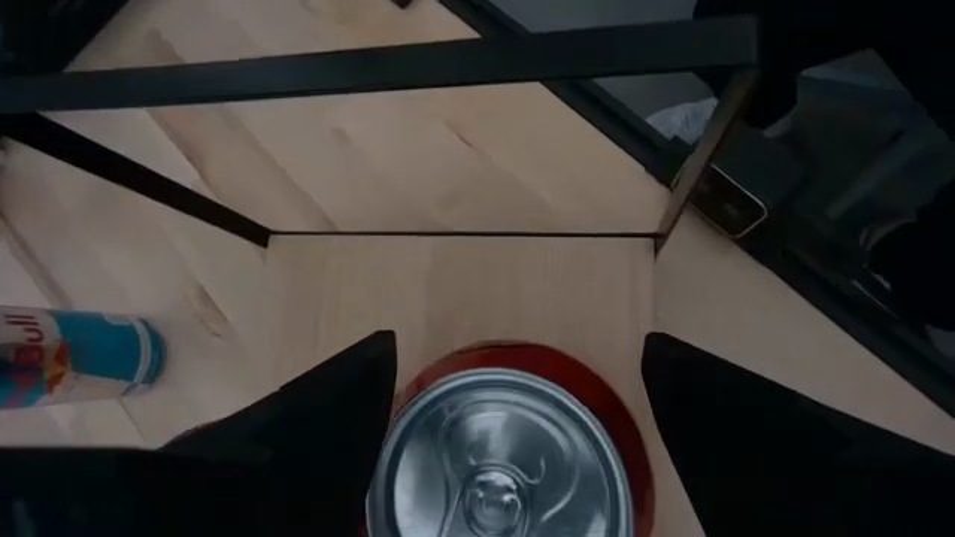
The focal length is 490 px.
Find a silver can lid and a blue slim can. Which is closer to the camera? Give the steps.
Silver can lid: pixel (502, 467), depth ≈ 9.5 cm
Blue slim can: pixel (78, 355), depth ≈ 25.5 cm
Compare the depths: 9.5 < 25.5
Answer: silver can lid
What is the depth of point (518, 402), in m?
0.096
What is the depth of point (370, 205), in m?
0.297
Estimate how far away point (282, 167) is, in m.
0.314
